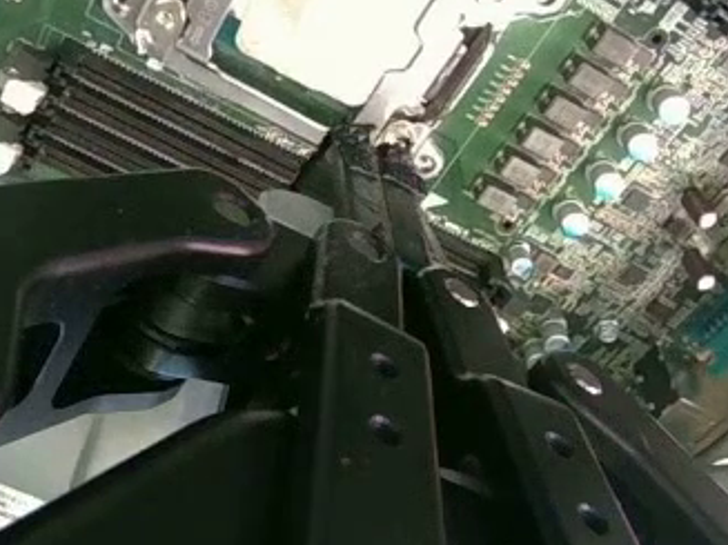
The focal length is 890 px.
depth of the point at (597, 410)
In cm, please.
11.3
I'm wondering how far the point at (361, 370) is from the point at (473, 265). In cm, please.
17.8
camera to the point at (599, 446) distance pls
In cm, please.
11.0
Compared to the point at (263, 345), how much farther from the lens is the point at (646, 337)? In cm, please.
17.4
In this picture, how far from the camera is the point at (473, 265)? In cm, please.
26.6
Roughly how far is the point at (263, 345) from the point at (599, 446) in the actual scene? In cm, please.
4.3
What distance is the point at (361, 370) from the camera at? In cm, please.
9.1
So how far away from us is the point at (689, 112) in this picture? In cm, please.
24.2
